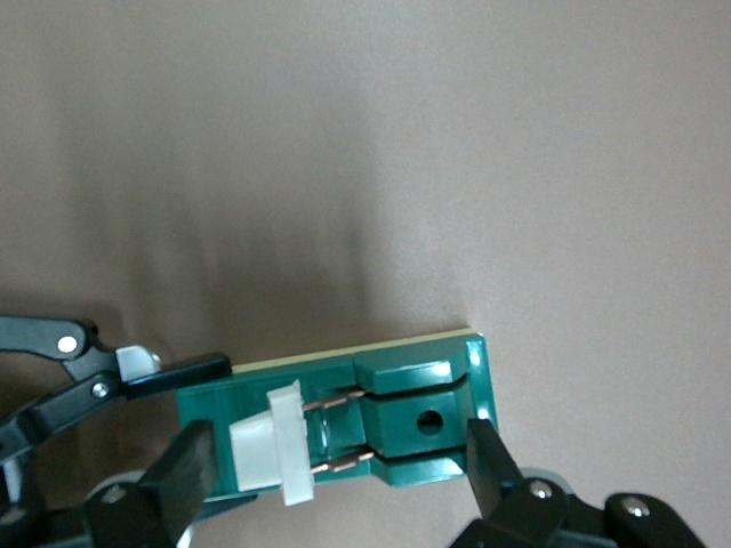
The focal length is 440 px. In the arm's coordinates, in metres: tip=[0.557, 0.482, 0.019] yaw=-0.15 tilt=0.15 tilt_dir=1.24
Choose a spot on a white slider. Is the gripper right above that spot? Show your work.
White slider: pixel (274, 444)
Where the gripper would land: (339, 436)
Gap right in the picture ≈ -0.021 m
Gap up in the picture ≈ 0.003 m
Picture right, in the arm's axes = (cos(yaw), sin(yaw)) = (cos(-0.15), sin(-0.15)) = (0.989, -0.149)
Picture up, in the arm's axes = (-sin(yaw), cos(yaw)) = (0.149, 0.989)
Move = gap right * picture right + gap up * picture up = -0.021 * (0.989, -0.149) + 0.003 * (0.149, 0.989) = (-0.020, 0.006) m
Goal = tip + move = (0.557, 0.482) + (-0.020, 0.006) = (0.537, 0.488) m
Length of the move = sqrt((-0.020)^2 + 0.006^2) = 0.021 m
Lined up (within 0.02 m)? 0.021 >= 0.02, so no
